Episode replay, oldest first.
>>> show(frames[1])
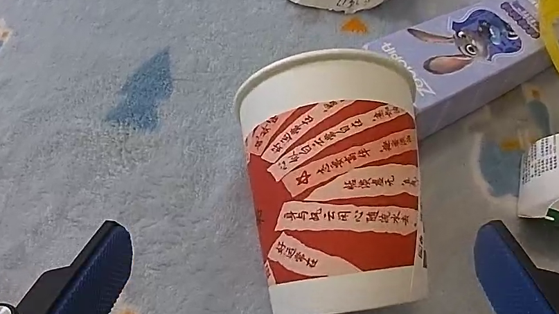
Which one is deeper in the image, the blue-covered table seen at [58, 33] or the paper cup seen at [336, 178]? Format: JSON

{"result": "blue-covered table"}

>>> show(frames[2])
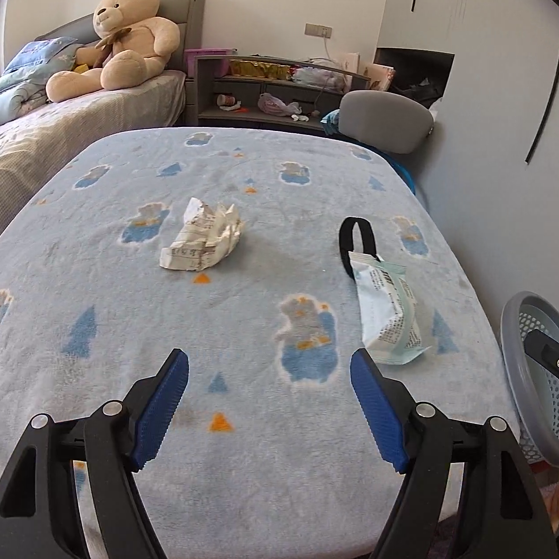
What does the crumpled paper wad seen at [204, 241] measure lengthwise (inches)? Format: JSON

{"result_in": 3.0}

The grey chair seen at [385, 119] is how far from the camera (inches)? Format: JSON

{"result_in": 28.7}

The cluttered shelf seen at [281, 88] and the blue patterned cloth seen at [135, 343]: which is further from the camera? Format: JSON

{"result": "cluttered shelf"}

